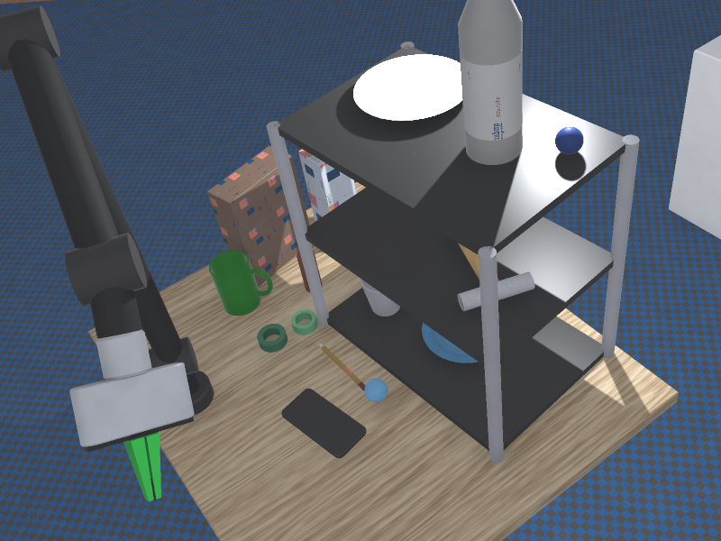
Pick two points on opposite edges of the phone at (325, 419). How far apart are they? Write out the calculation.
Real size ≈ 6.8 cm
Edge pixels: (311, 438), (335, 406)
Size in the image = √((335 - 311)² + (438 - 406)²) = 40 px
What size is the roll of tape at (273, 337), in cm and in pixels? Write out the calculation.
Real size ≈ 5.2 cm
Edge pixels: (258, 342), (286, 333)
Size in the image = √((286 - 258)² + (342 - 333)²) = 29 px
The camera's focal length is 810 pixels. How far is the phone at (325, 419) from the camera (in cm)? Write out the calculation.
Depth = focal length × real size / size in the image = 810 × 6.8 / 40 = 137.7 cm
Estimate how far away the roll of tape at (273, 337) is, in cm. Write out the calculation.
Depth = focal length × real size / size in the image = 810 × 5.2 / 29 = 145.2 cm
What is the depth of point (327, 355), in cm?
146.6
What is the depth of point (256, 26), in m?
4.397
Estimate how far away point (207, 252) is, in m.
3.138
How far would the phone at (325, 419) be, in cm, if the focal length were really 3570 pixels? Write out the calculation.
Depth = focal length × real size / size in the image = 3570 × 6.8 / 40 = 606.9 cm
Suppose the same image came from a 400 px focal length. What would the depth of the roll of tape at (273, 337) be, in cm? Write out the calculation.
Depth = focal length × real size / size in the image = 400 × 5.2 / 29 = 71.7 cm
